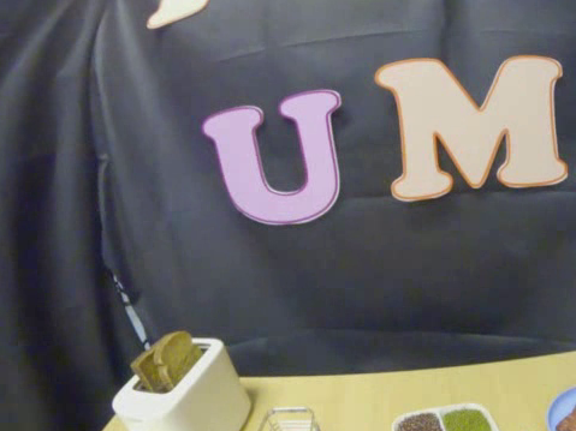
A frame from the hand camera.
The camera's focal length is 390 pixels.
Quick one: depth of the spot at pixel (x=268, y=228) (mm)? 818 mm
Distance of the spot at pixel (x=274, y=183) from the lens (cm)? 79.6 cm
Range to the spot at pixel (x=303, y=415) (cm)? 55.1 cm
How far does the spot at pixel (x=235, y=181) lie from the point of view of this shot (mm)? 821 mm
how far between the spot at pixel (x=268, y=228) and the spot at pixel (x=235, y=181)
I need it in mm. 133 mm
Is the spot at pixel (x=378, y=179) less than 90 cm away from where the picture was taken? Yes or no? Yes
